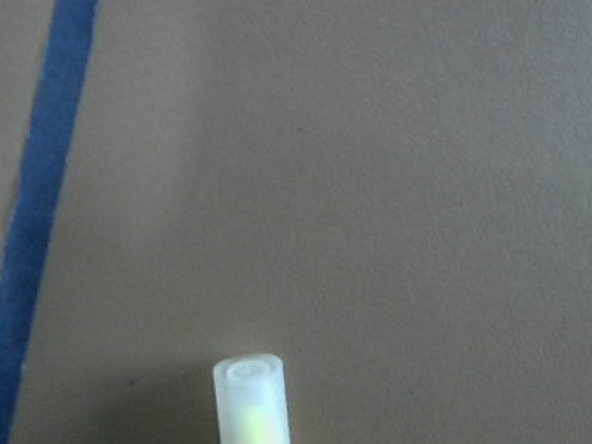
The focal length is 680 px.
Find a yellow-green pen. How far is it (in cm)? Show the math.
Position in the image: (249, 419)
Opposite edges: (218, 425), (288, 418)
Size in pixels = √((288 - 218)² + (425 - 418)²) = 70 px
Physical size ≈ 1.6 cm
Distance = focal length × physical size / size in pixels = 680 × 1.6 / 70 = 15.5 cm
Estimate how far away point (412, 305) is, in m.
0.16
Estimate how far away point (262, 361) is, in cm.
15.8
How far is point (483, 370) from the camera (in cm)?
16.3
